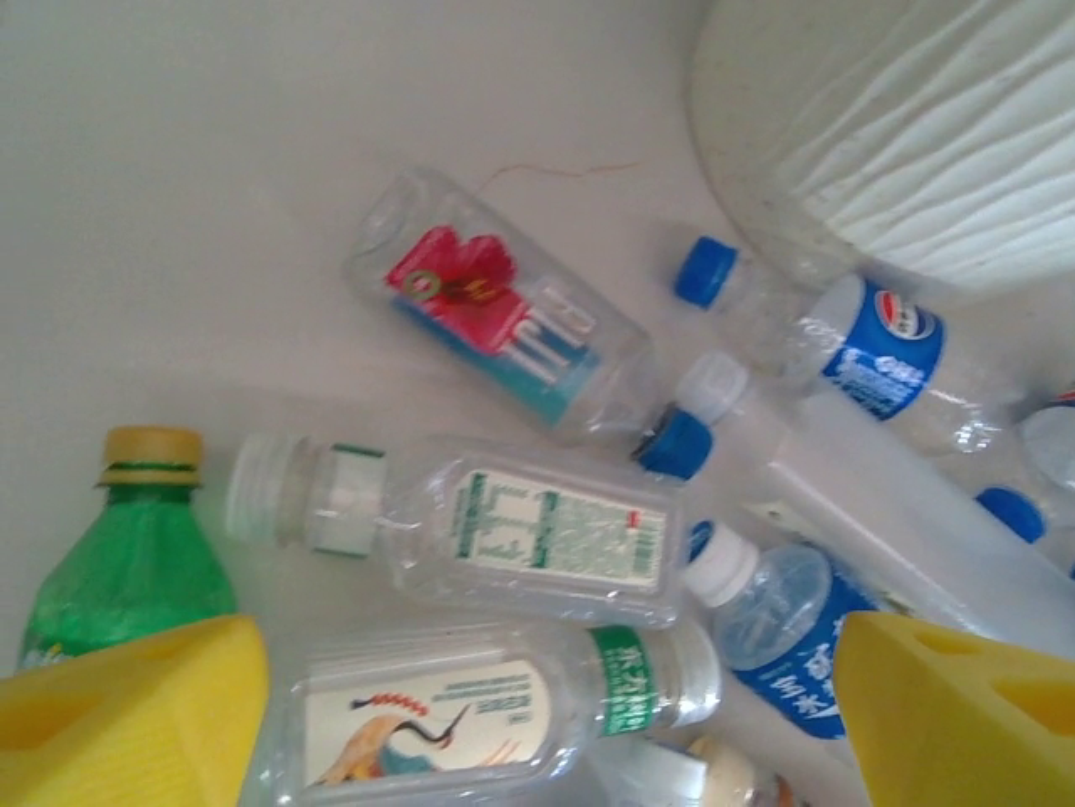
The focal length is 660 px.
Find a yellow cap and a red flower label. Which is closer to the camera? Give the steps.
Yellow cap: at (153, 449), depth ≈ 22.0 cm
Red flower label: at (501, 320), depth ≈ 24.4 cm
Compare the depths: 22.0 < 24.4
Answer: yellow cap
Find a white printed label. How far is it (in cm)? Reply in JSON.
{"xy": [504, 530], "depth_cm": 22.3}
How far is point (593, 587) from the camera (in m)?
0.227
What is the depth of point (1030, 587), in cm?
28.0
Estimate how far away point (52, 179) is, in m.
0.262
